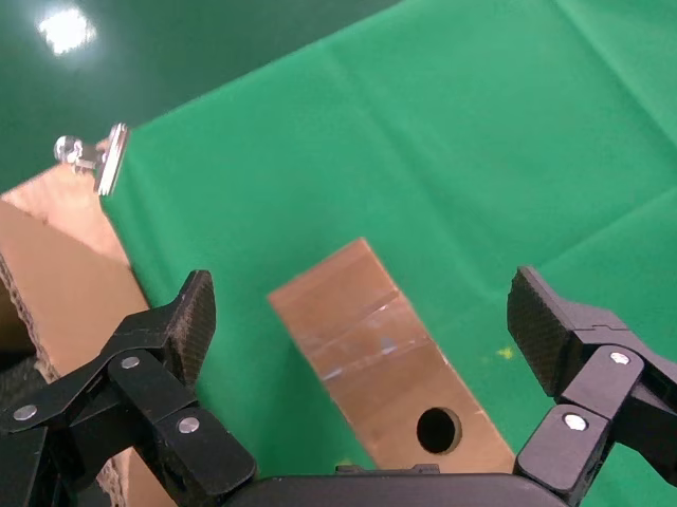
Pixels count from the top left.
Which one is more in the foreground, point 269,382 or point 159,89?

Point 269,382.

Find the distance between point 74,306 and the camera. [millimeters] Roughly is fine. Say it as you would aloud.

Two hundred ninety-five millimetres.

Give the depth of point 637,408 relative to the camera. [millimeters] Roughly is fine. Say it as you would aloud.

One hundred one millimetres.

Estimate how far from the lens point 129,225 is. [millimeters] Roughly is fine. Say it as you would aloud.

Four hundred sixty-eight millimetres.

